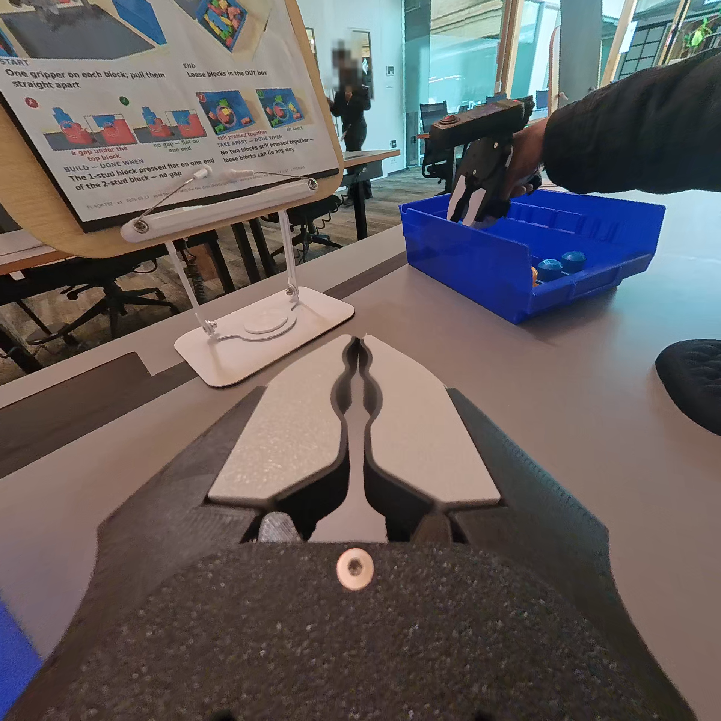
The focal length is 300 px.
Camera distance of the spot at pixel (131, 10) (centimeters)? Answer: 26.1 cm
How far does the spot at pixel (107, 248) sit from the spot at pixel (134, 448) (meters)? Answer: 0.187 m
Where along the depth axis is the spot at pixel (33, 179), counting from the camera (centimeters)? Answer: 24.1 cm
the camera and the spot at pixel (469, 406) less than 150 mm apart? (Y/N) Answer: Y
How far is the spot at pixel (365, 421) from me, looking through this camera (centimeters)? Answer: 28.4 cm
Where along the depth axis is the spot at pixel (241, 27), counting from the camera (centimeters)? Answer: 31.2 cm
